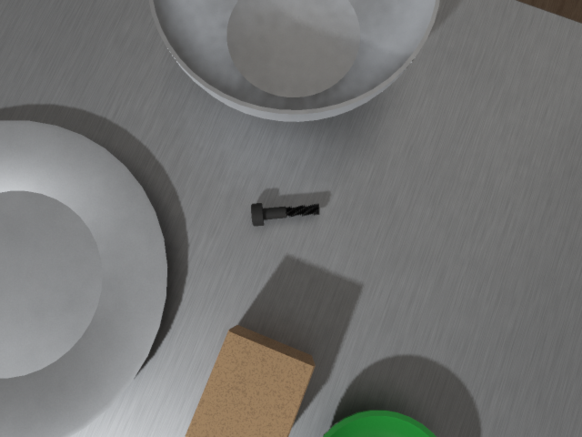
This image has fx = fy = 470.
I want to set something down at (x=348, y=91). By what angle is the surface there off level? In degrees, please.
about 50°
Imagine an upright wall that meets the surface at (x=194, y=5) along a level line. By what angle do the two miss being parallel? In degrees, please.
about 36°
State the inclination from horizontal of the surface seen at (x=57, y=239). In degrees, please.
about 0°
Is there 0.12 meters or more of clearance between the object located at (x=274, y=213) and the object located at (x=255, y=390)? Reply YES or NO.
NO
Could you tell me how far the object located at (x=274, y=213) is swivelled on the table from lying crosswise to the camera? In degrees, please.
about 5°
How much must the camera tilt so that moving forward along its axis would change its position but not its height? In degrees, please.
about 81°
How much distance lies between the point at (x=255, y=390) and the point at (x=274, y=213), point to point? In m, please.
about 0.11 meters
